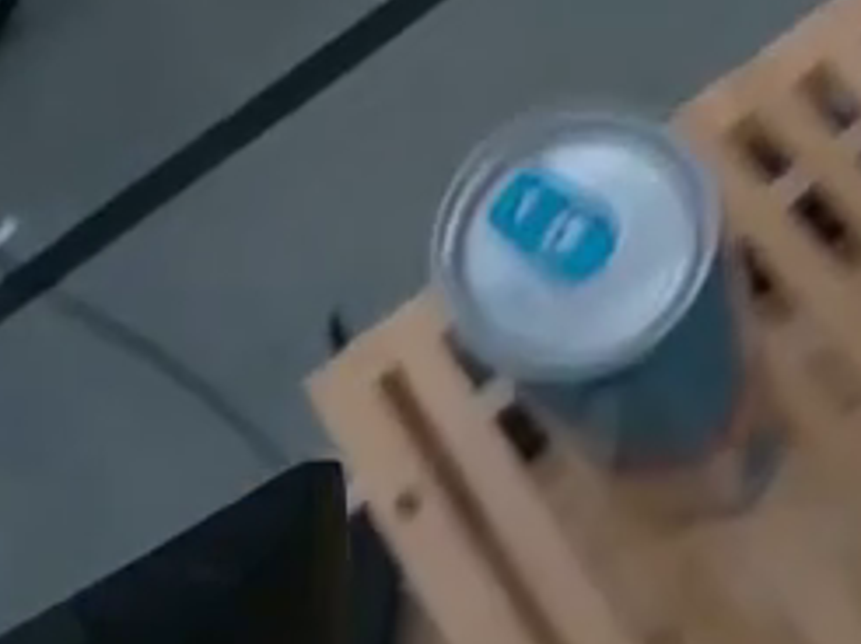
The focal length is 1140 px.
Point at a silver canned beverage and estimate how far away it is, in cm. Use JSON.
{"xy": [582, 274], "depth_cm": 19.6}
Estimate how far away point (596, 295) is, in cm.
19.5
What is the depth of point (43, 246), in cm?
174.2
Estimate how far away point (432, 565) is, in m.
0.33
